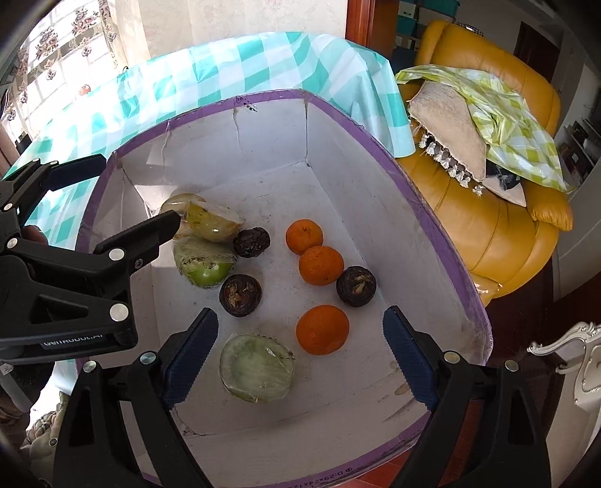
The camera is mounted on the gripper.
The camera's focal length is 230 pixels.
**Is the large orange near [322, 331] wider than what fits between fingers that open to 1 in?**
yes

**What 3D move in camera directions (left/right, up/down, forward/back) takes the dark fruit near [355, 285] to the position of the large orange near [322, 331]?**
1.3 in to the left, 1.2 in down, 1.2 in back

**To be placed on the green checked cloth near [351, 77], does the large orange near [322, 331] have to go down or up in the frame?**
up

